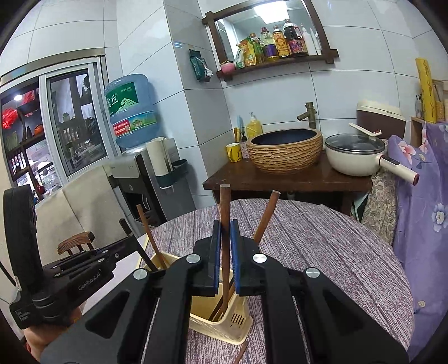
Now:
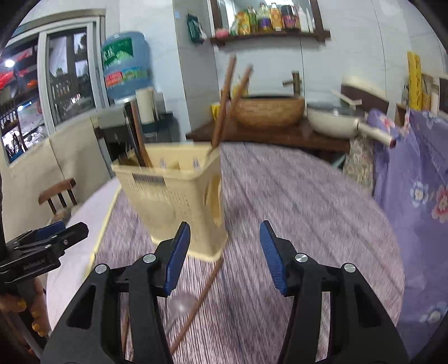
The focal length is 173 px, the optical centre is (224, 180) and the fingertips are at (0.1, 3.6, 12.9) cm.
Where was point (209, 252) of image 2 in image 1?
[235, 335]
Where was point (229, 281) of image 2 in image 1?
[253, 361]
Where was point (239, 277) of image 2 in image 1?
[262, 358]
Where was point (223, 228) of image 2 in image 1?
[247, 314]
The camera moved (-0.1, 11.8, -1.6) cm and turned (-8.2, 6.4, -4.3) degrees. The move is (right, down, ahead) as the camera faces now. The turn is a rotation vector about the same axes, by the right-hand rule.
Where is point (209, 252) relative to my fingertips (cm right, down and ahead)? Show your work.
Match in image 1: (235, 335)
Lens distortion: too large to triangulate
Depth by eye: about 22.8 cm
Right of the camera: about -2.1 cm
Down from the camera: about 10.0 cm
Offset = (right, down, depth) - fingertips = (-2.1, 10.0, 22.8) - (0.1, 3.6, 12.9) = (-2.2, 6.4, 9.9) cm
Is that point where the fingertips would close? no
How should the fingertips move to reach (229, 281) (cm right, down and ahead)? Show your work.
Match in image 1: (253, 361)
Lens distortion: too large to triangulate
Depth by eye: about 20.5 cm
Right of the camera: about 0.7 cm
Down from the camera: about 13.7 cm
Offset = (right, down, depth) - fingertips = (0.7, 13.7, 20.5) - (0.1, 3.6, 12.9) = (0.6, 10.1, 7.6) cm
Is that point where the fingertips would close? no
